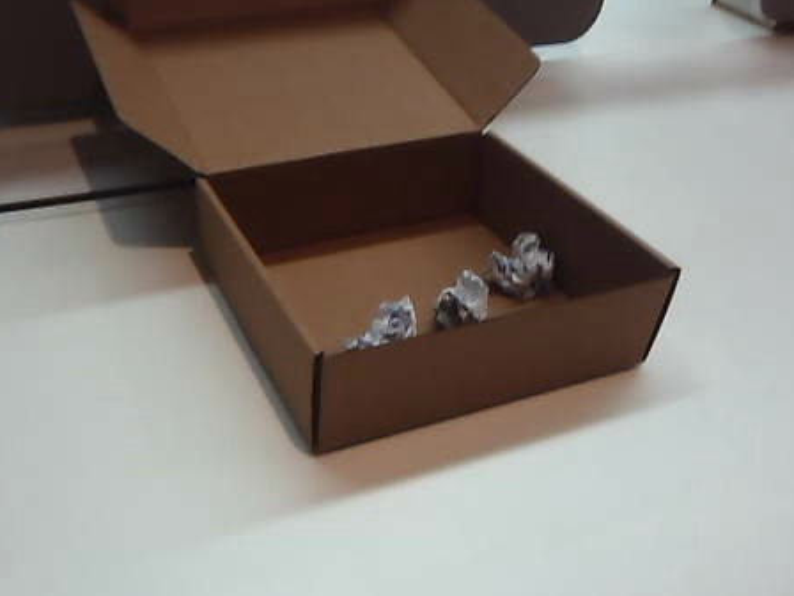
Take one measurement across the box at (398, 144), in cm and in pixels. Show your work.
Actual size ≈ 25.5 cm
Endpoints: (204, 257), (536, 66)
Size in the image = √((536 - 204)² + (257 - 66)²) = 383 px
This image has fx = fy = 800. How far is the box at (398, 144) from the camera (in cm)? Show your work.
Depth = focal length × actual size / size in the image = 800 × 25.5 / 383 = 53.3 cm
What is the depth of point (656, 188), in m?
0.615
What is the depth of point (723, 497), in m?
0.386
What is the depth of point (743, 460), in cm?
40.5
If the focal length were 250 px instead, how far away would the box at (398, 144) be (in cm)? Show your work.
Depth = focal length × actual size / size in the image = 250 × 25.5 / 383 = 16.6 cm
